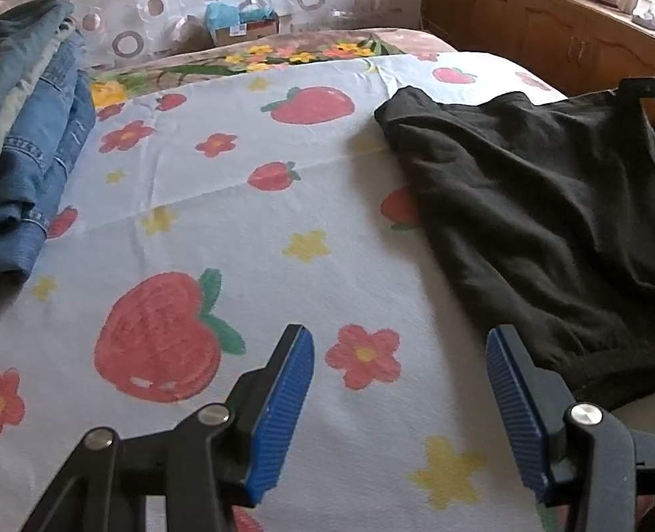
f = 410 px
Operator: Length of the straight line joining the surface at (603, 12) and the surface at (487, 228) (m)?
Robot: Around 1.398 m.
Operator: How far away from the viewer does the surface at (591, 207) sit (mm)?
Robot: Somewhere near 224 mm.
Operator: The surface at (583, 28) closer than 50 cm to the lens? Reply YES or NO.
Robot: NO
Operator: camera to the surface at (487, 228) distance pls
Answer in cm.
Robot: Roughly 21.6 cm.
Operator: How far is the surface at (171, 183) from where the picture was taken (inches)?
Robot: Close to 11.1 in.
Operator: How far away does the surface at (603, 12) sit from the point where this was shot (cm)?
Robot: Around 96.7 cm.
